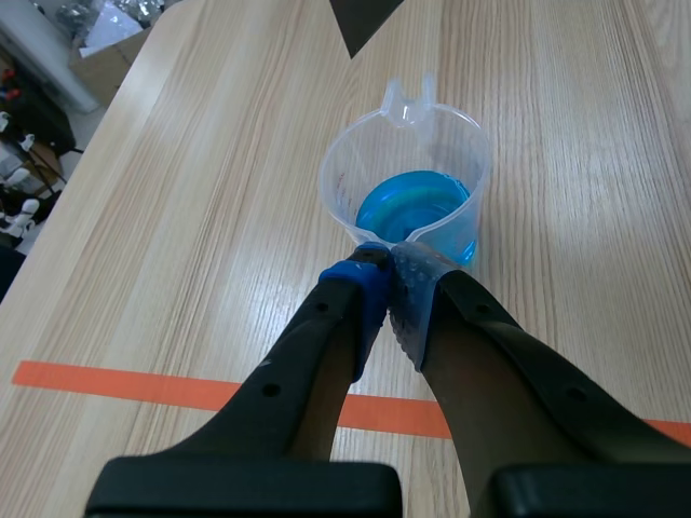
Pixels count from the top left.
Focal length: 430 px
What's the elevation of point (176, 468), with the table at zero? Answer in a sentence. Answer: Relative to the table, the height of point (176, 468) is 21.2 centimeters.
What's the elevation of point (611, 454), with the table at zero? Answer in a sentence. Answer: Point (611, 454) is 19.0 centimeters above the table.
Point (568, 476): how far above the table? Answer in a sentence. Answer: Point (568, 476) is 20.2 centimeters above the table.
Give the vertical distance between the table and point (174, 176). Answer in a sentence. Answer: Measured up from the table, point (174, 176) is at 0.0 centimeters.
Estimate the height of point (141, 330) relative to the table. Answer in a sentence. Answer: Relative to the table, the height of point (141, 330) is 0.0 centimeters.
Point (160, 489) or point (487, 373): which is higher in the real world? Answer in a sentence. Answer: The one that's higher is point (160, 489).
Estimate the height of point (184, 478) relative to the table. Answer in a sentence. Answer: Measured up from the table, point (184, 478) is at 21.2 centimeters.
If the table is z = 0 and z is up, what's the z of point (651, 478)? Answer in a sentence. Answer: Relative to the table, the height of point (651, 478) is 20.0 centimeters.
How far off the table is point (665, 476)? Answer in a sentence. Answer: Point (665, 476) is 19.9 centimeters above the table.
